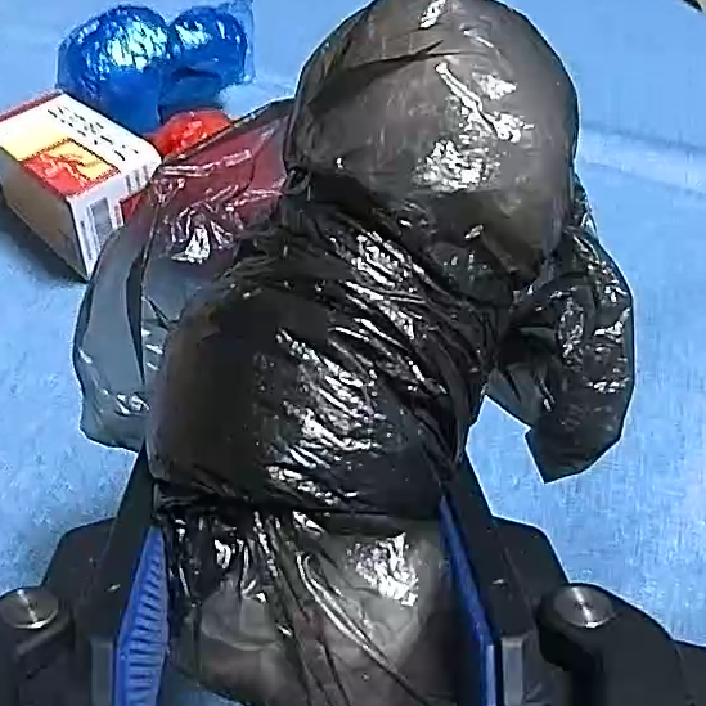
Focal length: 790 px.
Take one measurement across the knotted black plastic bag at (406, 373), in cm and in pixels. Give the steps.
Physical span ≈ 8.9 cm
Edges: (133, 219), (576, 469)
Span in the image = √((576 - 133)² + (469 - 219)²) = 509 px
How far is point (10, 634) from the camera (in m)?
0.071
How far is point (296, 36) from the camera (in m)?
0.518
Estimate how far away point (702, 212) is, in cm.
38.2
